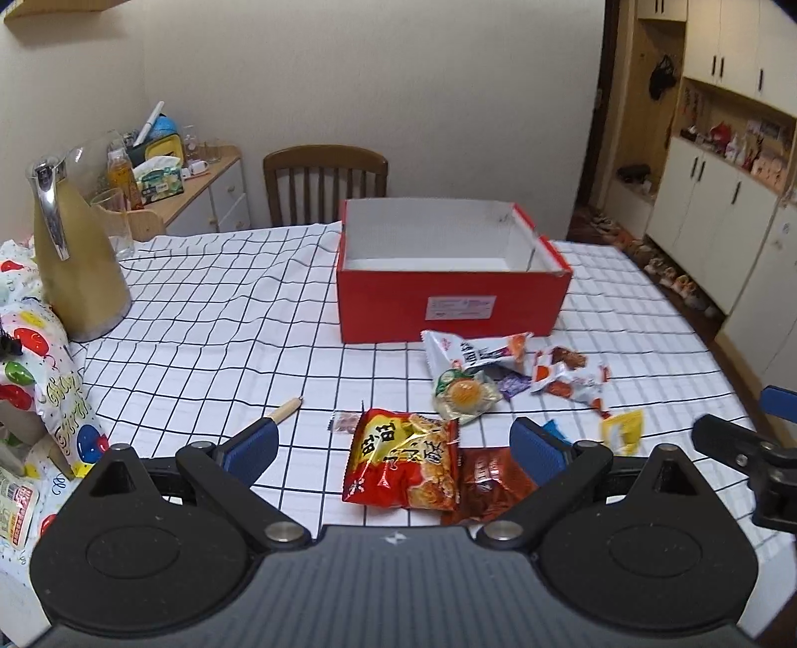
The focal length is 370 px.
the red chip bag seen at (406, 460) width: 9.3 cm
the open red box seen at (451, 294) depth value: 41.5 cm
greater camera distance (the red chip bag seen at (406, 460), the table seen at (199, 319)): the table
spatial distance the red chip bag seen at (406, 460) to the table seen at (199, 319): 37.3 cm
